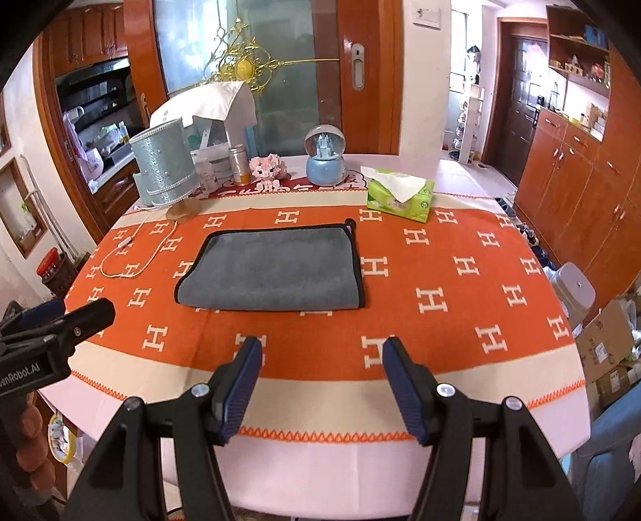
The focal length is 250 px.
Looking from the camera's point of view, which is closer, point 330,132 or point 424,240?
point 424,240

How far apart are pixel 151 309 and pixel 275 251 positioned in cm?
25.5

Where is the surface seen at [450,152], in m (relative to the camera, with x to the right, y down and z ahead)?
(1.708, -1.460, 2.737)

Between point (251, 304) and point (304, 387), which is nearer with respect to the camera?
point (304, 387)

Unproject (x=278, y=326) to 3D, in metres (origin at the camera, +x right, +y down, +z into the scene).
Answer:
(-0.059, 0.092, 0.335)

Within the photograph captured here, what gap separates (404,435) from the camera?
21.9 cm

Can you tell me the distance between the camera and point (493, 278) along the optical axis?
1.201 feet

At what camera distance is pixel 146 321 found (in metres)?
0.34

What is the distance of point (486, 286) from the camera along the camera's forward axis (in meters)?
0.36

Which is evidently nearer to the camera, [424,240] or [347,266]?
[347,266]

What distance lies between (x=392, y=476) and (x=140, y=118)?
252.7cm

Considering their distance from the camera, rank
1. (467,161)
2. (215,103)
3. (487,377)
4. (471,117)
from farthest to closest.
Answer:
(467,161) > (471,117) > (215,103) > (487,377)

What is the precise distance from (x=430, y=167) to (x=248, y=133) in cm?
61.0

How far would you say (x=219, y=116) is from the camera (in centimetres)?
53.4

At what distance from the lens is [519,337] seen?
0.28 metres

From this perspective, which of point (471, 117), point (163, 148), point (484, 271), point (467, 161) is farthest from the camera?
point (467, 161)

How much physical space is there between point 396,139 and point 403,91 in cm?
17.6

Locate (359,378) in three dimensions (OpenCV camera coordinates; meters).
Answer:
(0.048, 0.143, 0.276)

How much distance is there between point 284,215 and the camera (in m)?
0.53

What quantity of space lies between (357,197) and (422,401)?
0.53 meters

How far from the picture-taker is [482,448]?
0.18 meters

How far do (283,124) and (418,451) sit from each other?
36.15 inches

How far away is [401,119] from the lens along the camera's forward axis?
67.8cm
